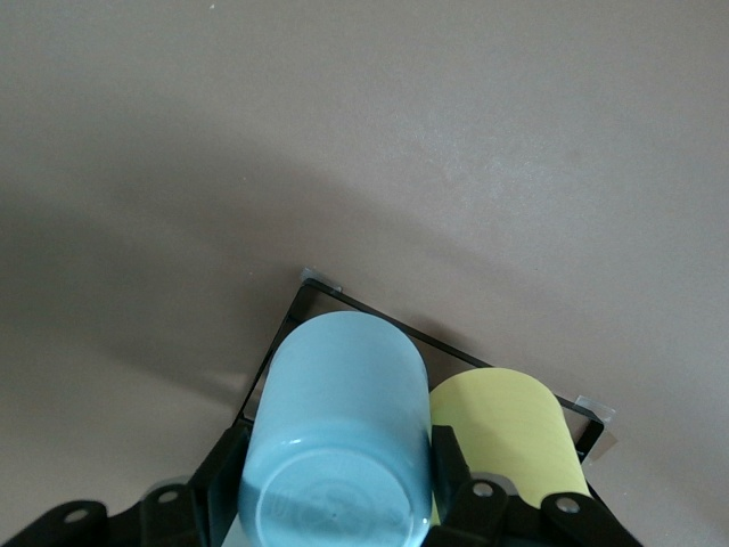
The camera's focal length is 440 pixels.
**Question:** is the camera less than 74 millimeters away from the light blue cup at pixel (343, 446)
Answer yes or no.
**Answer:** No.

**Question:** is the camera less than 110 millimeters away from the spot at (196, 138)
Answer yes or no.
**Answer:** No.

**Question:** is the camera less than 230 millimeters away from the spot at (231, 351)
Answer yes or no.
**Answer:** No.

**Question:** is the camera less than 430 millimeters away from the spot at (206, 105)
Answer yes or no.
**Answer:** Yes.

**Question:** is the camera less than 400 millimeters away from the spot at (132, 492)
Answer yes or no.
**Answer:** Yes.

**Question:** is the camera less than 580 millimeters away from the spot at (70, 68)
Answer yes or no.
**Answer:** Yes.

